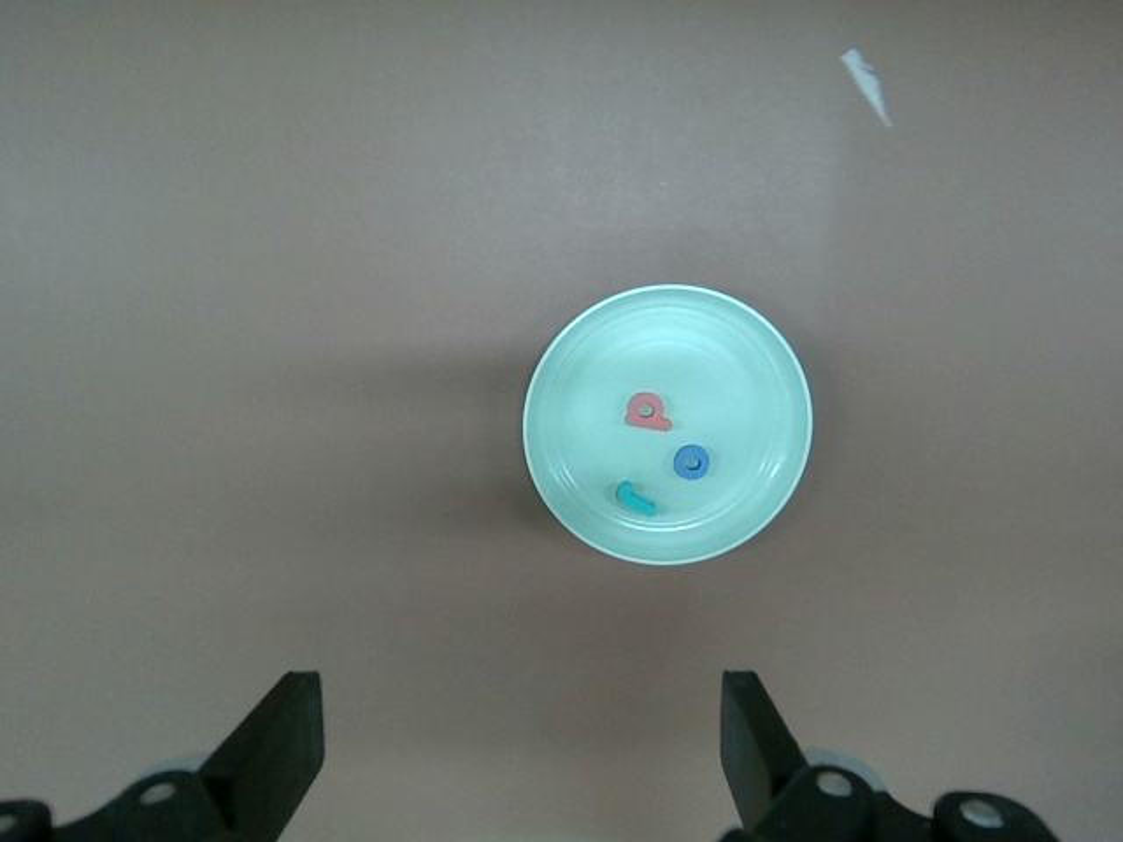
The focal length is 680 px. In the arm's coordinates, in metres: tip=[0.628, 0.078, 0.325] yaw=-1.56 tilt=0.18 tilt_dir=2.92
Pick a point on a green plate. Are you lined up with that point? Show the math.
Green plate: at (579, 369)
Where the gripper would land: (571, 393)
Error right in the image ≈ 0.007 m
Error up in the image ≈ 0.017 m
Image right, in the arm's axes = (cos(yaw), sin(yaw)) = (cos(-1.56), sin(-1.56)) = (0.011, -1.000)
Image up, in the arm's axes = (-sin(yaw), cos(yaw)) = (1.000, 0.011)
Move = error right × image right + error up × image up = 0.007 × (0.011, -1.000) + 0.017 × (1.000, 0.011) = (0.017, -0.007) m
Target = tip + move = (0.628, 0.078) + (0.017, -0.007) = (0.645, 0.071) m
Length of the move = √(0.017² + (-0.007)²) = 0.018 m
Lined up (within 0.02 m)? 0.018 < 0.02, so yes
